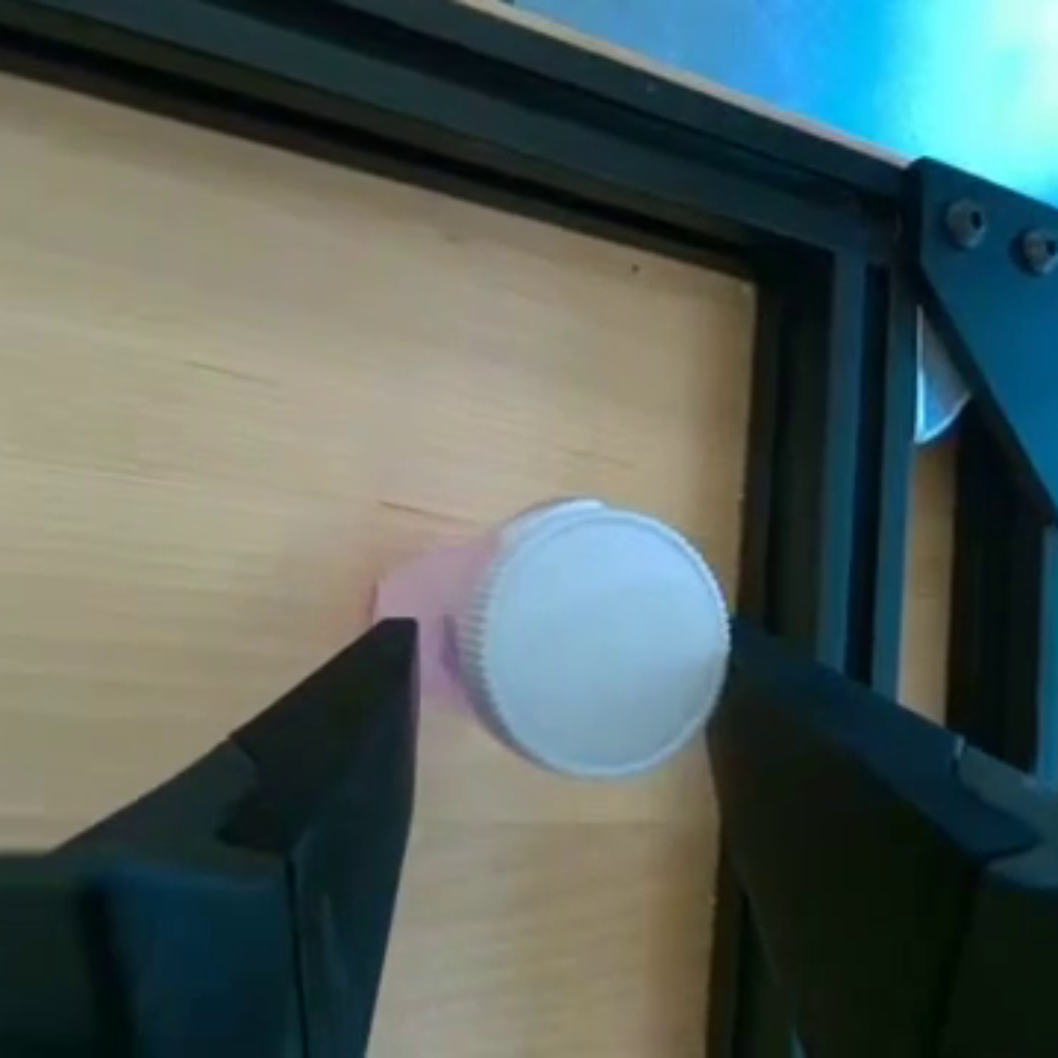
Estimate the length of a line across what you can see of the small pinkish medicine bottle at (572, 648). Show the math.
True size ≈ 2.8 cm
Opposite edges: (509, 521), (633, 771)
Size in the image = √((633 - 509)² + (771 - 521)²) = 279 px
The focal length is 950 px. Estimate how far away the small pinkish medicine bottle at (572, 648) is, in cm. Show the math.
Distance = focal length · true size / size in the image = 950 · 2.8 / 279 = 9.5 cm
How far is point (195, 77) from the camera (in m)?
0.14
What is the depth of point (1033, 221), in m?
0.18
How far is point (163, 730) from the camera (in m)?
0.14
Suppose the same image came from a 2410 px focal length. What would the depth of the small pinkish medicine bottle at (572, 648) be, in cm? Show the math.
Distance = focal length · true size / size in the image = 2410 · 2.8 / 279 = 24.2 cm
